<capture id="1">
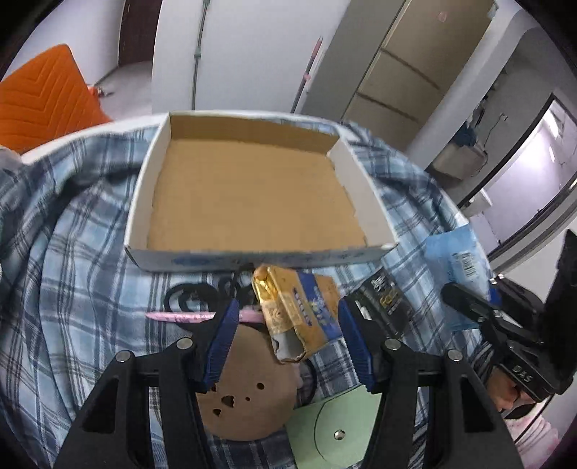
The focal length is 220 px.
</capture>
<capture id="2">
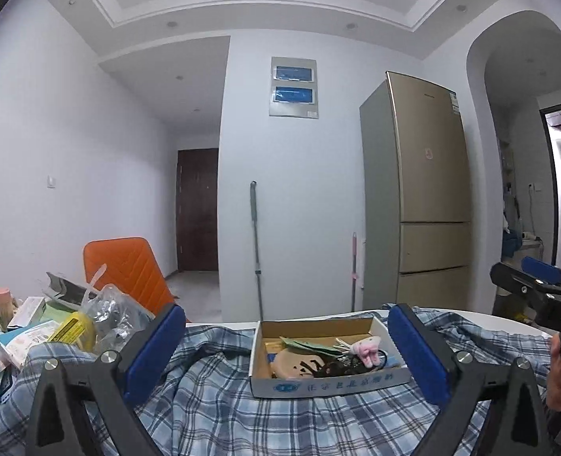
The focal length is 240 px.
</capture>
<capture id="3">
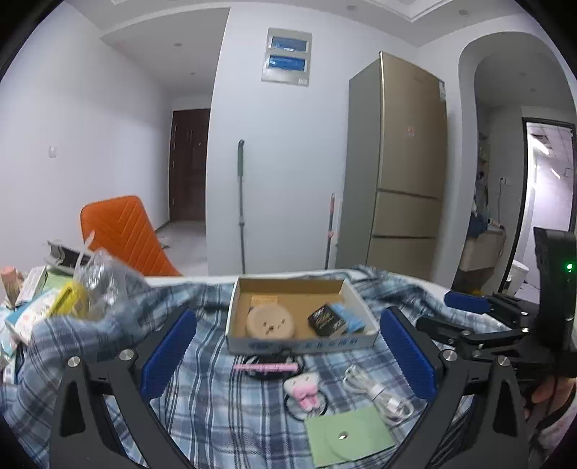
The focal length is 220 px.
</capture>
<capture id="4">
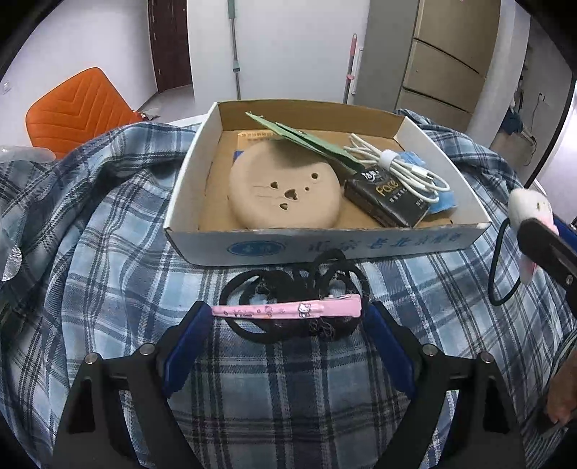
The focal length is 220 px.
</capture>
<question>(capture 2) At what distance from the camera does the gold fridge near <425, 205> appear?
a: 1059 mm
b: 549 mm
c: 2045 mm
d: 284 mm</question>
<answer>a</answer>
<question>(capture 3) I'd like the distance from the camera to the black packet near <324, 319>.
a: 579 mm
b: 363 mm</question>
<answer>b</answer>
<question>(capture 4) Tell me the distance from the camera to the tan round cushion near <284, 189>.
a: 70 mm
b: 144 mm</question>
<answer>b</answer>
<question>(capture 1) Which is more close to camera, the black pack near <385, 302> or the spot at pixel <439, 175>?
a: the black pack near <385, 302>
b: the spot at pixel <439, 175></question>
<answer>a</answer>
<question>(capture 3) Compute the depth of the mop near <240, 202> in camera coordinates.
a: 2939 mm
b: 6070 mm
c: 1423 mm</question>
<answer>c</answer>
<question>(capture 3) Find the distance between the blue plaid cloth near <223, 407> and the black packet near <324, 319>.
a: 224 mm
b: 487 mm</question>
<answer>a</answer>
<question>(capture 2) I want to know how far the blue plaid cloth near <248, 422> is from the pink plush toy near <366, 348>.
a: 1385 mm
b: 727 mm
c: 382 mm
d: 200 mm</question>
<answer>d</answer>
